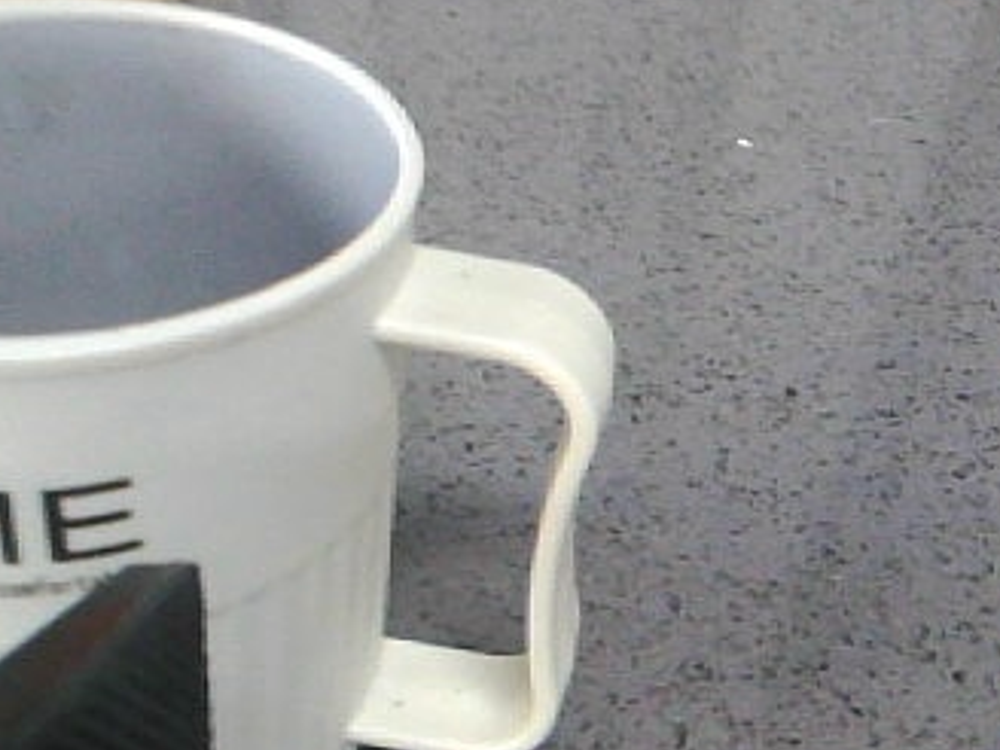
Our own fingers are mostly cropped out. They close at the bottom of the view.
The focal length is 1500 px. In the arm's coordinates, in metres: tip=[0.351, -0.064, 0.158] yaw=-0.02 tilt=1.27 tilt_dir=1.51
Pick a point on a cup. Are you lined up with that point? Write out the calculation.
Cup: at (47, 407)
Going straight down, the gripper lands: below the image
Error right in the image ≈ -0.061 m
Error up in the image ≈ 0.039 m
Image right, in the arm's axes = (cos(yaw), sin(yaw)) = (cos(-0.02), sin(-0.02)) = (1.000, -0.020)
Image up, in the arm's axes = (-sin(yaw), cos(yaw)) = (0.020, 1.000)
Move = error right × image right + error up × image up = -0.061 × (1.000, -0.020) + 0.039 × (0.020, 1.000) = (-0.060, 0.040) m
Goal = tip + move = (0.351, -0.064) + (-0.060, 0.040) = (0.291, -0.024) m
Distance to move = √((-0.060)² + 0.040²) = 0.072 m
Lined up (within 0.02 m)? 0.072 ≥ 0.02, so no
